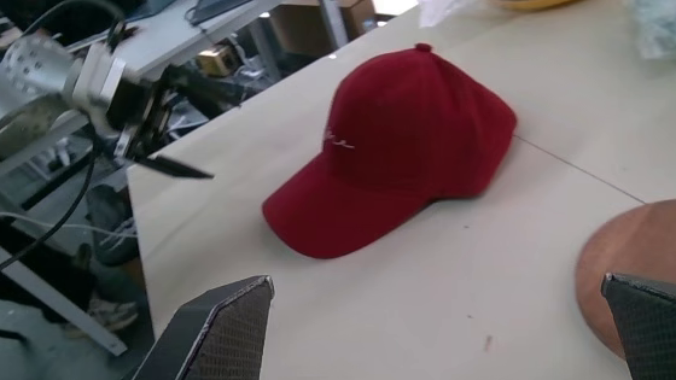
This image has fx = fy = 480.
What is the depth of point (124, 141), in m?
0.429
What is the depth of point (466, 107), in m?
0.403
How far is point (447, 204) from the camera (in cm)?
42.4
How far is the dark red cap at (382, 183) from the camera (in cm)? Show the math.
Real span: about 19.6 cm
Opposite edges: (335, 258), (457, 68)
Span in the image = sqrt((457 - 335)^2 + (258 - 68)^2) = 226 px
Distance = focal length * real span / span in the image = 480 * 19.6 / 226 = 41.6 cm
